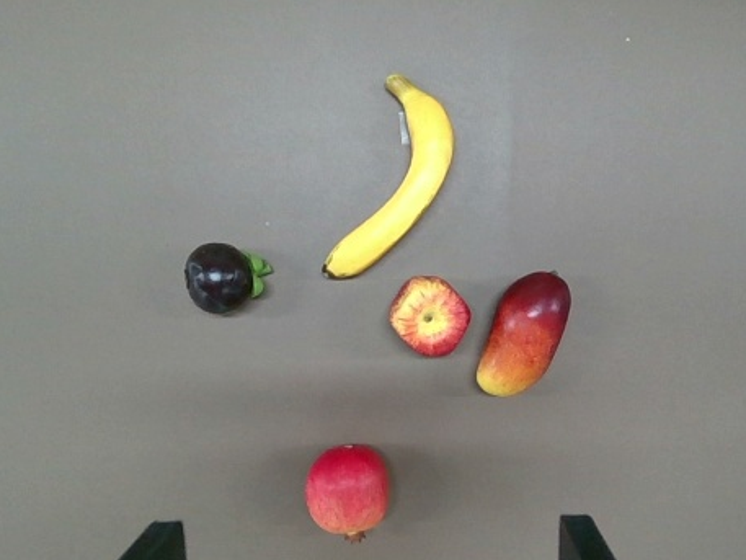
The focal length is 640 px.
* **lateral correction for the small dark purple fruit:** Left
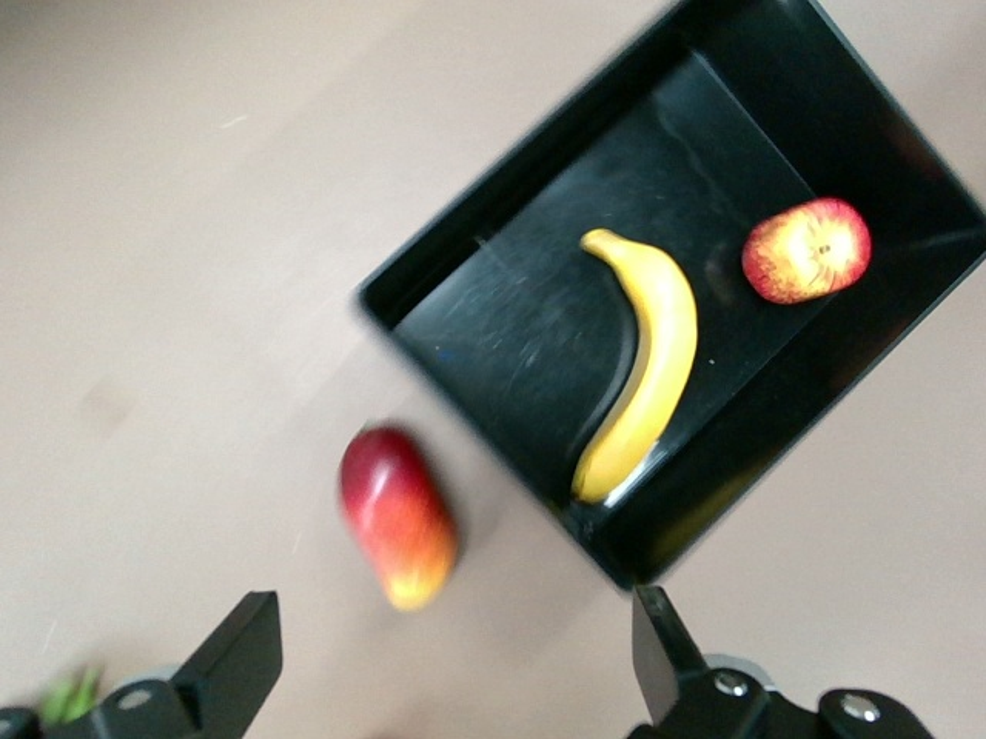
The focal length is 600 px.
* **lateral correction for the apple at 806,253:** Right
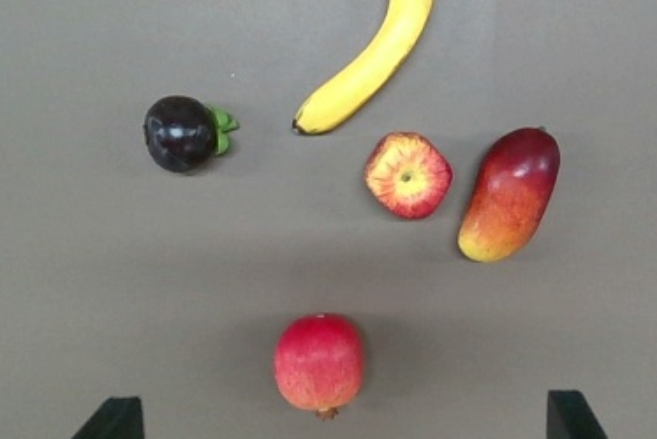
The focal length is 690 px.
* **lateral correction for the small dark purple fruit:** Left
